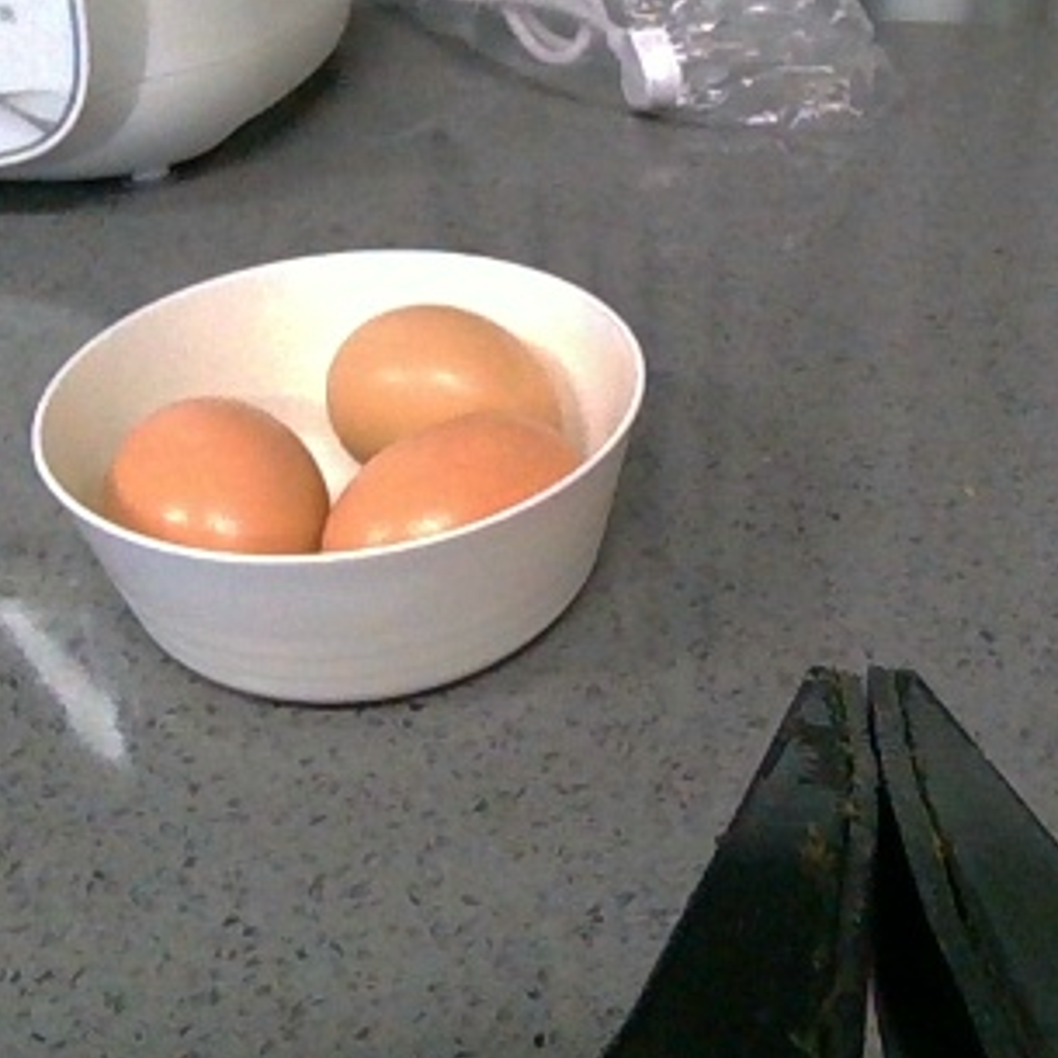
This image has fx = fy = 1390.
Let's figure out how wide the white bowl seen at x=393, y=622 is. Use cm. Roughly is fine. Say it as you would aloud.
Answer: ten centimetres
How far into the scene is the egg seen at x=209, y=476, counting from the camera in cm? Roughly is fine. Say it as you would aloud.
Answer: twenty-six centimetres
How far does the white bowl seen at x=393, y=622 lie from the point of view of this shot in cm? Roughly is fine. Say it as you would aloud.
Answer: twenty-five centimetres
how far apart the white bowl seen at x=393, y=622 and the egg seen at x=209, y=476
Use cm. Roughly is fine. Say it as you would aloud.
Answer: five centimetres
